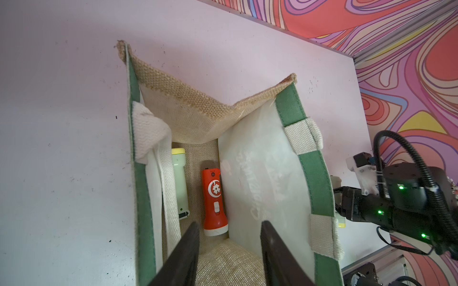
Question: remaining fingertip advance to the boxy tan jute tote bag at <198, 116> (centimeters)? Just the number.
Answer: 10.8

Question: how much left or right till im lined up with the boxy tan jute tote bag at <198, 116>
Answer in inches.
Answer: left 1.3

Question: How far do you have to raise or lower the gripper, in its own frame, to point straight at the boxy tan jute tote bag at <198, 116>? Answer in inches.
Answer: up 1.2

